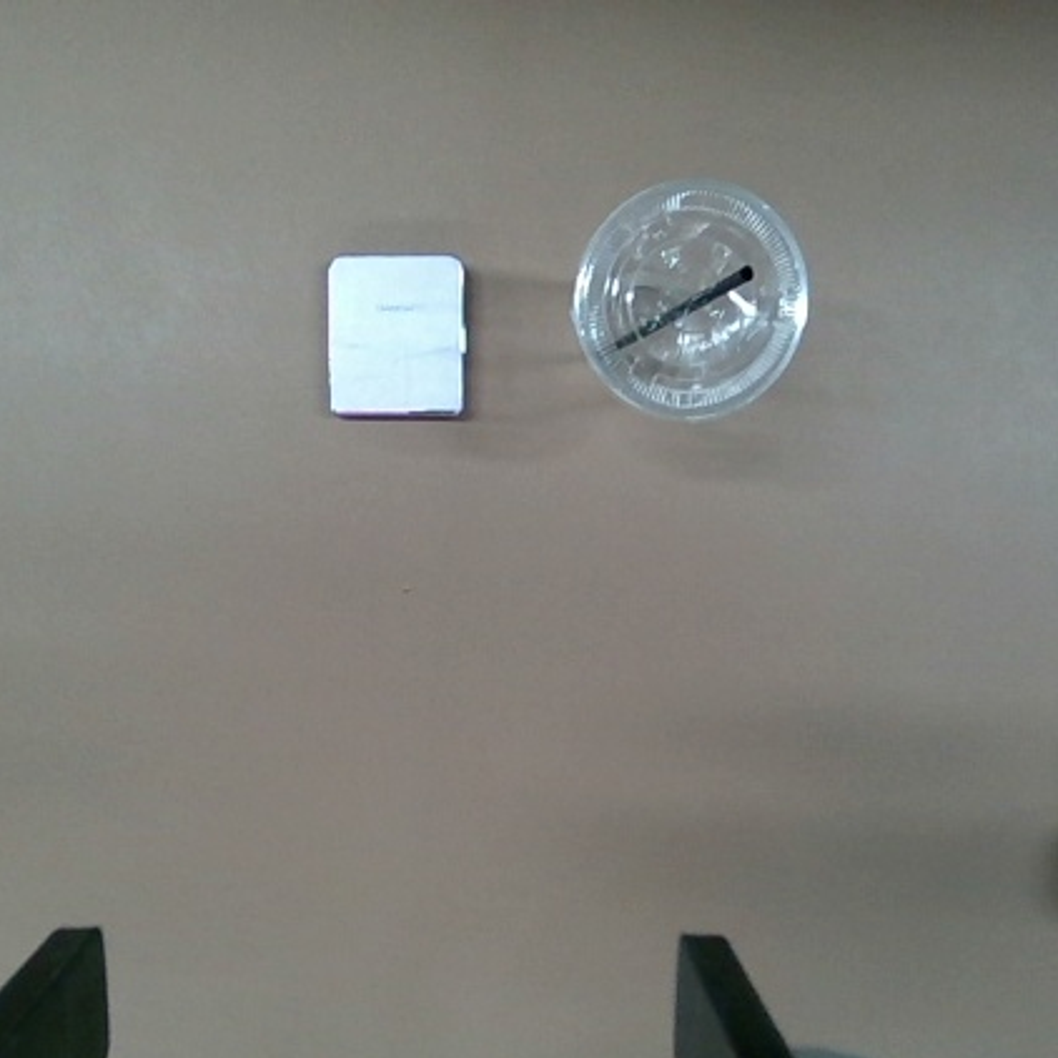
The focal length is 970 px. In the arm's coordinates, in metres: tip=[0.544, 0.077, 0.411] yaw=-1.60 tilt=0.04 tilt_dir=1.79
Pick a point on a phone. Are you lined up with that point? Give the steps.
Phone: at (397, 334)
Spot straight below the gripper: (466, 618)
Error right in the picture ~ -0.037 m
Error up in the picture ~ 0.162 m
Picture right, in the arm's axes = (cos(yaw), sin(yaw)) = (cos(-1.60), sin(-1.60)) = (-0.029, -1.000)
Picture up, in the arm's axes = (-sin(yaw), cos(yaw)) = (1.000, -0.029)
Move = error right * picture right + error up * picture up = -0.037 * (-0.029, -1.000) + 0.162 * (1.000, -0.029) = (0.163, 0.032) m
Goal = tip + move = (0.544, 0.077) + (0.163, 0.032) = (0.707, 0.109) m
Length of the move = sqrt(0.163**2 + 0.032**2) = 0.166 m
Lined up (within 0.02 m)? 0.166 >= 0.02, so no
